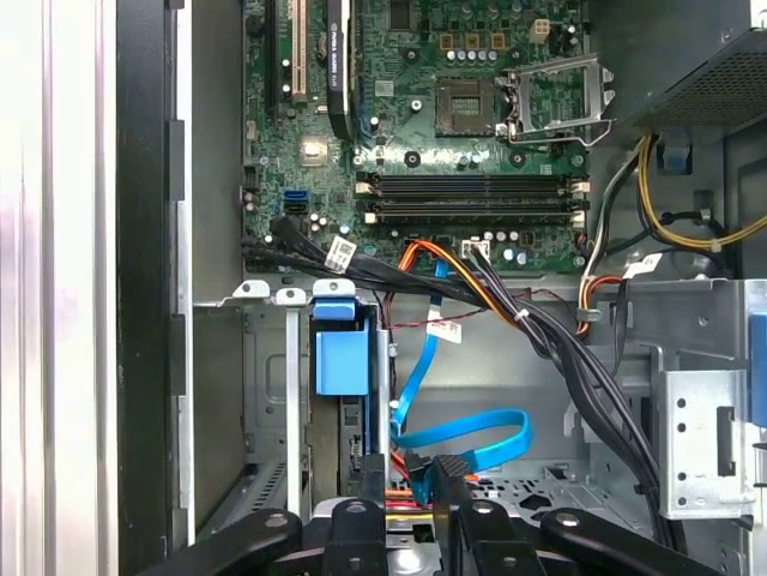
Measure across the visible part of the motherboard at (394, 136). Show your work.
Real size ≈ 23.2 cm
Edges: (243, 136), (573, 136)
Size in pixels = 573 − 243 = 330 px
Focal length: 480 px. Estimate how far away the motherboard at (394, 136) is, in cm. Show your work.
Distance = focal length × real size / size in pixels = 480 × 23.2 / 330 = 33.7 cm
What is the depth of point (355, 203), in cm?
33.8
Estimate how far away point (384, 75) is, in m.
0.340
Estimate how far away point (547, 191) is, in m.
0.331
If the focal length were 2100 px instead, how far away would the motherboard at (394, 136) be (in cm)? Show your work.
Distance = focal length × real size / size in pixels = 2100 × 23.2 / 330 = 147.6 cm
